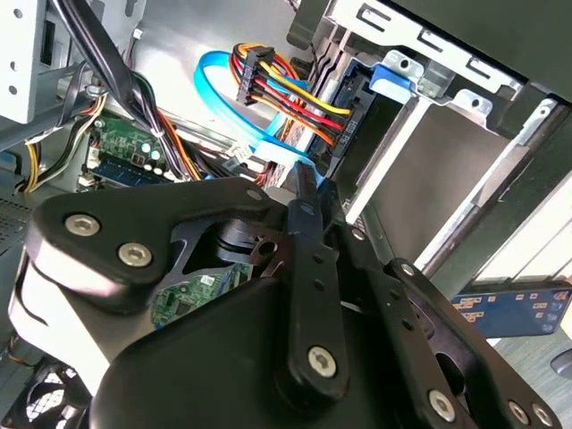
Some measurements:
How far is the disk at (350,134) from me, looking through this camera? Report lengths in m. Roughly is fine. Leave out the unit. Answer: 0.15
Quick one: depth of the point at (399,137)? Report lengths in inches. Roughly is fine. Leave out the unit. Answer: 6
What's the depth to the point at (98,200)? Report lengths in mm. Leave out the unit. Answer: 78
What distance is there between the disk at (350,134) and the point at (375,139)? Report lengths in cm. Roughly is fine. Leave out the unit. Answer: 2
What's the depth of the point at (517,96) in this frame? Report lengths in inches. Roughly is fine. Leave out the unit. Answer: 5
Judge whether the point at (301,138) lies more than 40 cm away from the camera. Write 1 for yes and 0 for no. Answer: 0
